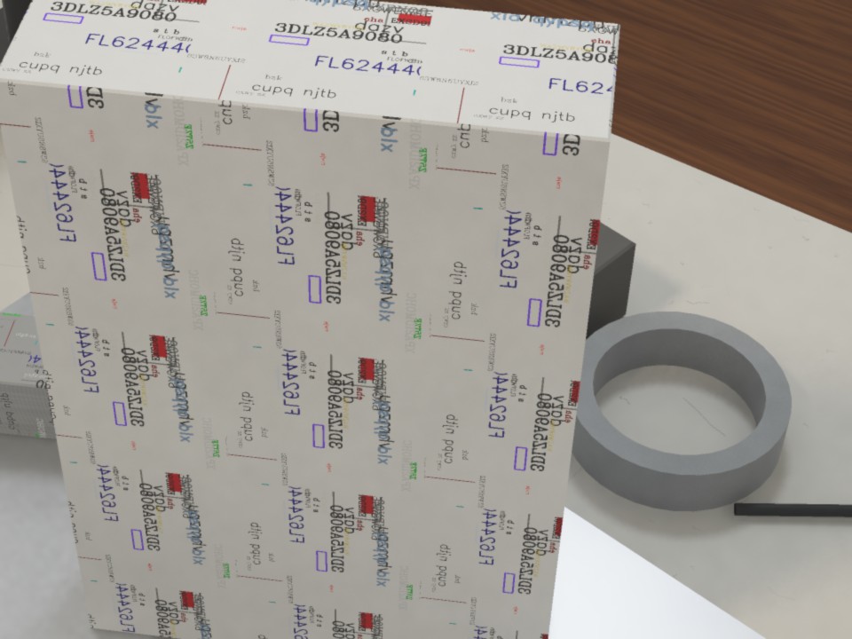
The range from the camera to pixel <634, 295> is 86.6 centimeters.
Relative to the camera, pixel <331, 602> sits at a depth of 68.7 centimeters.
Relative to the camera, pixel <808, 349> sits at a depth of 84.3 centimeters.
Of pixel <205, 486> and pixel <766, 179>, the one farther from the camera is pixel <766, 179>.
